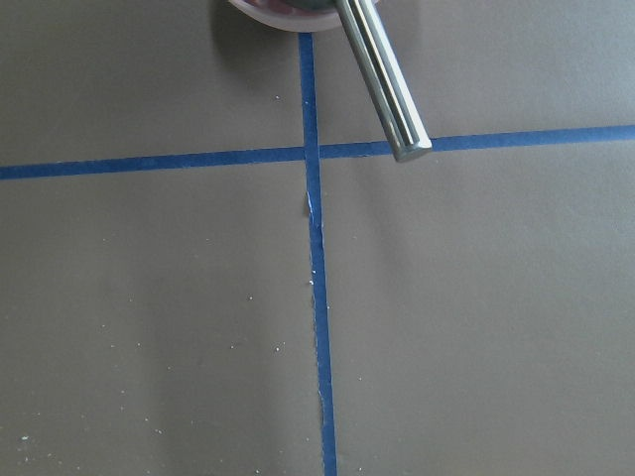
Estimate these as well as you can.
Estimate the camera's range to the spot at pixel (166,268). In centimetres, please. Number only. -> 34.0
Estimate the camera's range to the spot at pixel (128,119). In centimetres, please. Number only. -> 33.6
Estimate the camera's range to the spot at pixel (374,78). In centimetres, please. Number only. -> 22.7
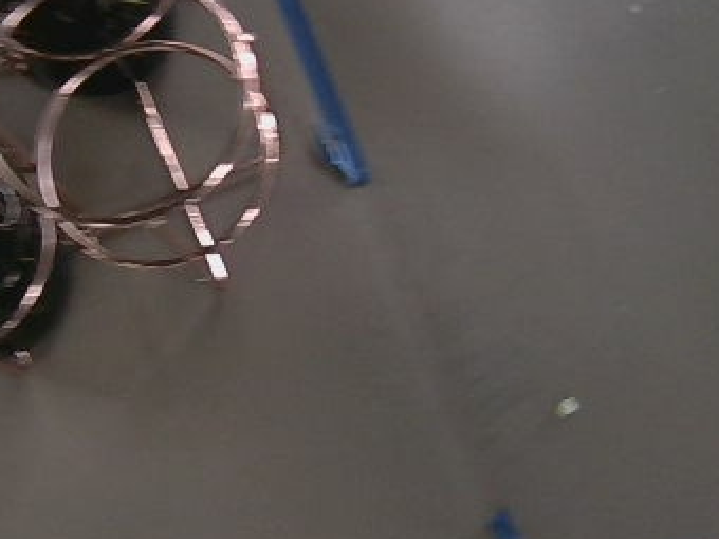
Estimate the camera's range to the spot at pixel (153,100). In centimetres, please. Number only. -> 40.1
Estimate the camera's range to the spot at pixel (635,184). In centimetres, please. Number only. -> 40.0
Estimate the camera's range to the spot at pixel (491,36). In centimetres, please. Number only. -> 41.2
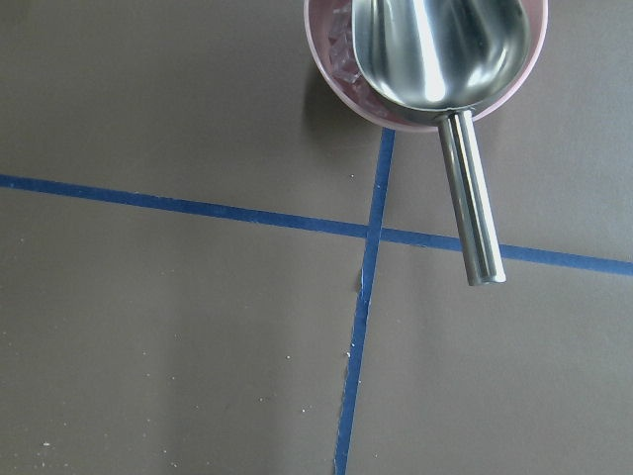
Estimate the camera's range to the spot at pixel (399,369). In centimetres, please. Number only. -> 35.1
Estimate the camera's range to the spot at pixel (136,146). In centimetres, please. Number only. -> 35.8
Estimate the camera's range to the spot at pixel (430,26). In centimetres, please. Number only. -> 27.2
